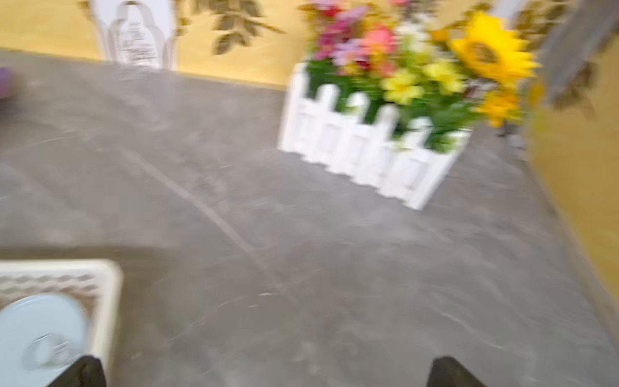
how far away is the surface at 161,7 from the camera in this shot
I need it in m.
0.498
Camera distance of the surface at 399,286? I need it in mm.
407
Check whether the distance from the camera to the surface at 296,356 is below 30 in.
yes
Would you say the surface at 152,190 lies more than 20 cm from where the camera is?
yes
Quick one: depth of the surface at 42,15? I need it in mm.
485
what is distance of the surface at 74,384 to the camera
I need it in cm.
8.0
